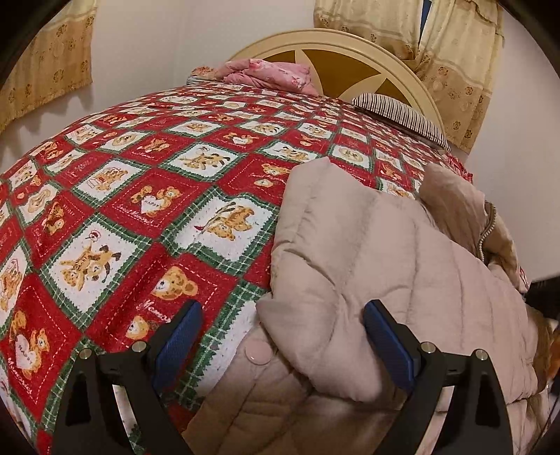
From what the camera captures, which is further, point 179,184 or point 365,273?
point 179,184

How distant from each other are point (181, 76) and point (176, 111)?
1.43 metres

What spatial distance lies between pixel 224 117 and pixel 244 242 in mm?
388

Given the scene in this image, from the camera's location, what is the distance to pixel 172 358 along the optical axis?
7.3 cm

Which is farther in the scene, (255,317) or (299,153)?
(299,153)

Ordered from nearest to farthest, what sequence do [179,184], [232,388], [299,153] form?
[232,388], [179,184], [299,153]

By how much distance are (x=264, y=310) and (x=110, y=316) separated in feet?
0.39

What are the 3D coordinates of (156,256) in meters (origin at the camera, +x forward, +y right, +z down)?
(0.163, -0.109, 0.014)

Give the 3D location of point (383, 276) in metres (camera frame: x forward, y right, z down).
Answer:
(0.137, 0.070, 0.025)

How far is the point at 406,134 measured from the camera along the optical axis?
0.90 m

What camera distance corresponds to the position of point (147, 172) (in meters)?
0.24

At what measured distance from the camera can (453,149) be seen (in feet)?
3.67

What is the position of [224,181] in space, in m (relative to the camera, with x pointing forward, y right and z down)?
(0.252, -0.071, -0.072)

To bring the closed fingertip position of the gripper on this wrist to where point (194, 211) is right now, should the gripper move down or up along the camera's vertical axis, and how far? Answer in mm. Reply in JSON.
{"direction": "up", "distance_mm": 64}

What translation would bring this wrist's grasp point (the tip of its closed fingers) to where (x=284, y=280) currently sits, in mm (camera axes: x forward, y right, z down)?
(-7, 1, -12)

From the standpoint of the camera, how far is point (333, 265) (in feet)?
0.44

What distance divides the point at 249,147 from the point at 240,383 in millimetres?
331

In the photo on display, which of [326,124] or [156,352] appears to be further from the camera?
[326,124]

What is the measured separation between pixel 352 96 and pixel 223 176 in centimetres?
134.5

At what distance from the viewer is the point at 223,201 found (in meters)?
0.23

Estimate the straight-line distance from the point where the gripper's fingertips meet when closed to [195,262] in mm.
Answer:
79

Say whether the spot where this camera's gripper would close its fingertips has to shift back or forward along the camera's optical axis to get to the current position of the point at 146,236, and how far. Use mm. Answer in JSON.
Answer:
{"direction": "forward", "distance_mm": 41}

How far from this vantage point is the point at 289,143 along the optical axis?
1.217ft

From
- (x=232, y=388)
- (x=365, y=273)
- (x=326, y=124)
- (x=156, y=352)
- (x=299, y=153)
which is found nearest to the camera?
(x=156, y=352)

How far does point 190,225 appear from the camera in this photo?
0.20 m

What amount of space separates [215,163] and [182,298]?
20.4 cm

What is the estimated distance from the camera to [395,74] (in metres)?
0.93
